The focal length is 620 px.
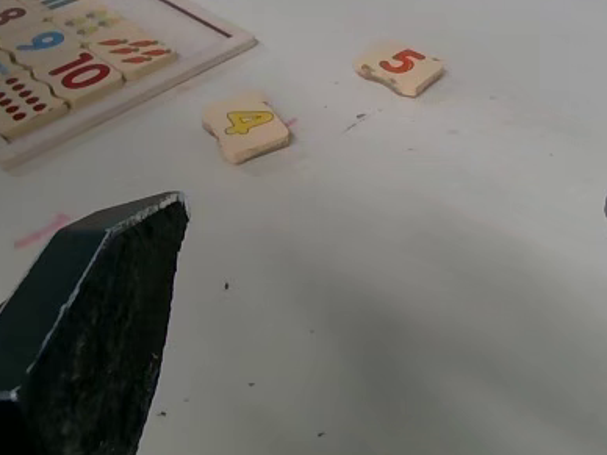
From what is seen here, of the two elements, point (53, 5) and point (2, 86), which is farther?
point (53, 5)

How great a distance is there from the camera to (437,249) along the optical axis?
0.20 metres

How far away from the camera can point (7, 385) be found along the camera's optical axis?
0.06 m

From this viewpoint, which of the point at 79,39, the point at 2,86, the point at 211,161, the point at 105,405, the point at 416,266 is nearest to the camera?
the point at 105,405

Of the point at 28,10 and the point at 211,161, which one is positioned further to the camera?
the point at 28,10

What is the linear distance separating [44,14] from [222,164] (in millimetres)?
152

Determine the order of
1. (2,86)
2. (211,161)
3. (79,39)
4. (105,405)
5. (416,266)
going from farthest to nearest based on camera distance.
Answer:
(79,39) > (2,86) > (211,161) > (416,266) > (105,405)

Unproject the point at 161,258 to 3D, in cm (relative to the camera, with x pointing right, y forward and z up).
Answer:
(-2.1, 9.3, -0.5)

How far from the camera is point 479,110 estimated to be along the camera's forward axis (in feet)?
0.82

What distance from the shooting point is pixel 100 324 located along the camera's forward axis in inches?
2.83

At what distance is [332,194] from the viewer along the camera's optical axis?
0.22 metres

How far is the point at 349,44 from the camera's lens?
28.8 centimetres

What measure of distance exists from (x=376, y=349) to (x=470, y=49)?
0.17m

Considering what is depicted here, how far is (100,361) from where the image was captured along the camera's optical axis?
72mm

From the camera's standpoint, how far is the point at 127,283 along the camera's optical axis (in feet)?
0.26

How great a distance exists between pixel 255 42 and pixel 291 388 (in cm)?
18.0

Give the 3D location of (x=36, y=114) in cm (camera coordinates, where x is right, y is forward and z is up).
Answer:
(-10.9, 25.1, 4.6)

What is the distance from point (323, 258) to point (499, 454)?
0.08 metres

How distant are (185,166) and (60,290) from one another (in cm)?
16.8

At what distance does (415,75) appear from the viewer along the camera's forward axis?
26.4 centimetres

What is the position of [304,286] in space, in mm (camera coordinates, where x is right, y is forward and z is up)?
(0, 192, -18)

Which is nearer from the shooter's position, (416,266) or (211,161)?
(416,266)
